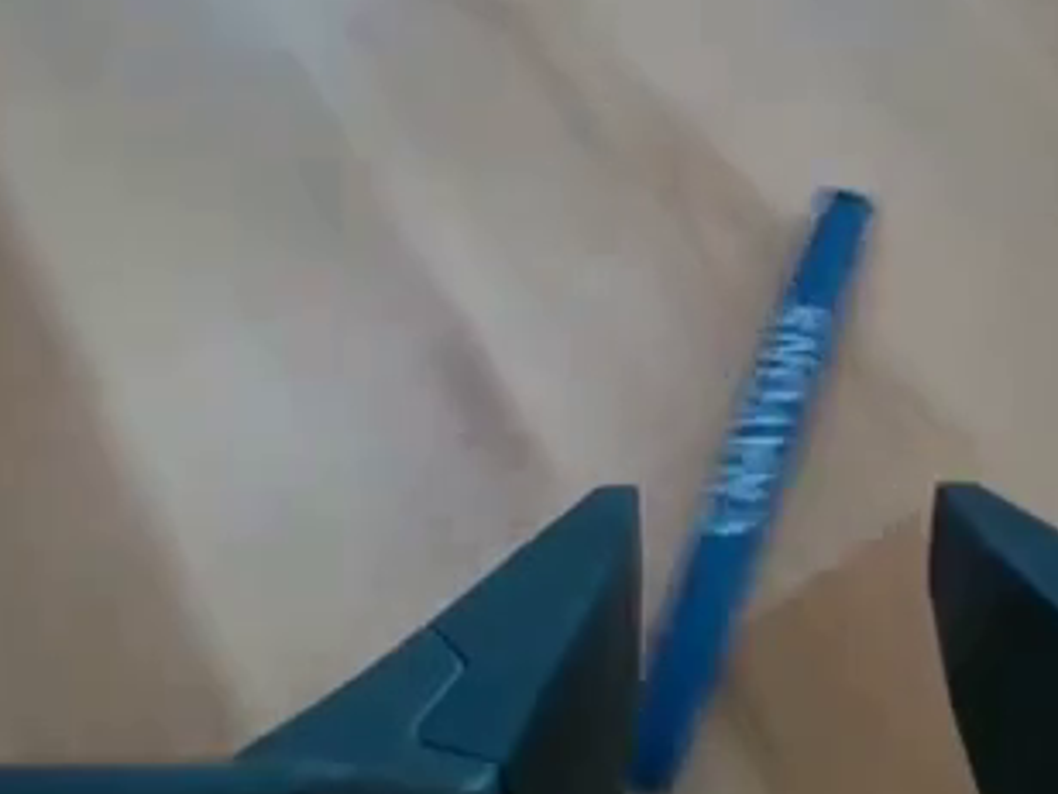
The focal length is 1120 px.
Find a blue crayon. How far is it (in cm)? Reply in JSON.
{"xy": [760, 451], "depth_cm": 13.2}
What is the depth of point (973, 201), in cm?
15.7
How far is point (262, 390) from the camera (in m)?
0.140
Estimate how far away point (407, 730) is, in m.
0.061
